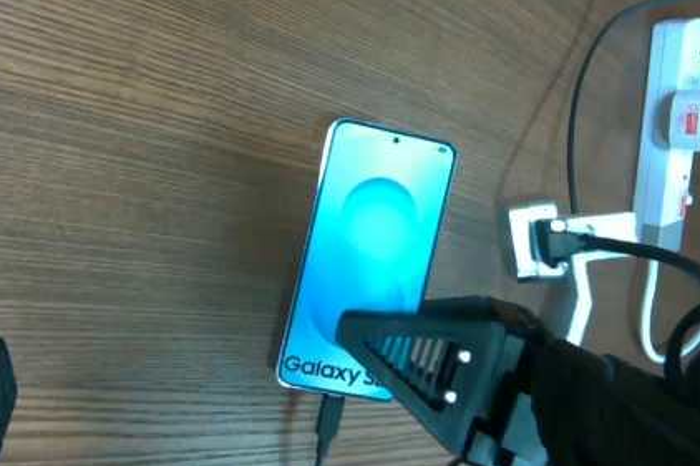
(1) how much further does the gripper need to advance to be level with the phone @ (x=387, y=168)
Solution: 200 millimeters
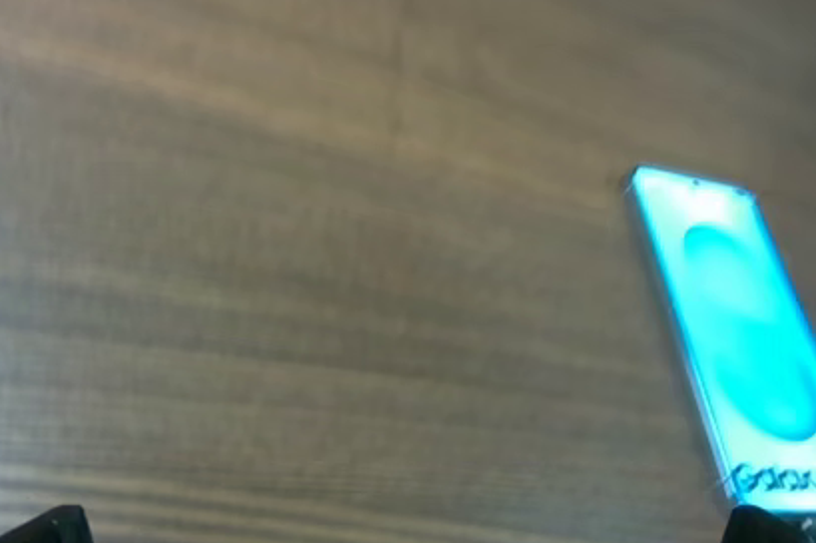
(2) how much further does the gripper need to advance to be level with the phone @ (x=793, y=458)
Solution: 104 millimeters
